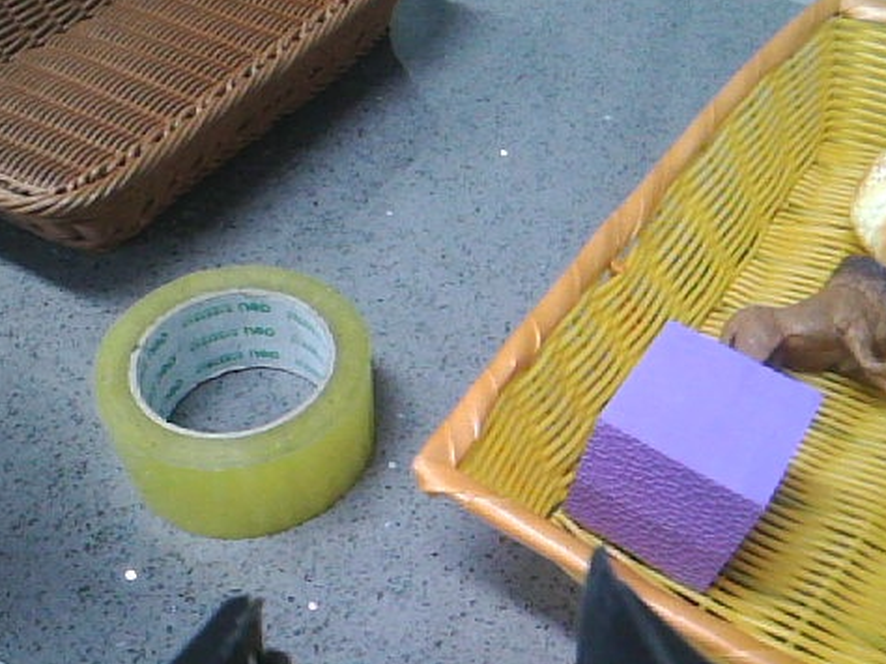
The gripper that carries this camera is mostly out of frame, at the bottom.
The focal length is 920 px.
Q: How far is the purple block seen at x=696, y=440 from the end effector fingertips, in m?
A: Roughly 0.212 metres.
Q: How far is the yellow basket seen at x=860, y=612 from the end effector fingertips, in m?
A: Roughly 0.277 metres.
